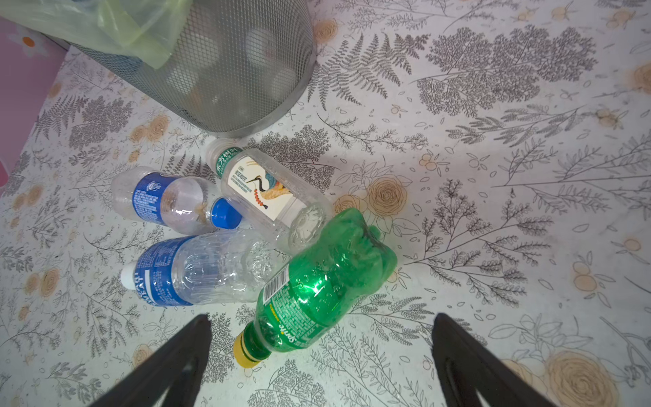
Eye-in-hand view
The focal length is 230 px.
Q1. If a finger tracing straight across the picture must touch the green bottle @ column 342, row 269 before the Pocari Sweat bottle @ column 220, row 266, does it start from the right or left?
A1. right

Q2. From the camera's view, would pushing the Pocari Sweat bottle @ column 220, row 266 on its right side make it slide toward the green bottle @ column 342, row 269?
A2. no

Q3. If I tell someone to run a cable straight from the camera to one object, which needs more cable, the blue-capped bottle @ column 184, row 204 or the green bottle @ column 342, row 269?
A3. the blue-capped bottle

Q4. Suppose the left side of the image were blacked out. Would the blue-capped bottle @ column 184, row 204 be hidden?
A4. yes

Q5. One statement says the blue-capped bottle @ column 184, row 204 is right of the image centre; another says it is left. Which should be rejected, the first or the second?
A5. the first

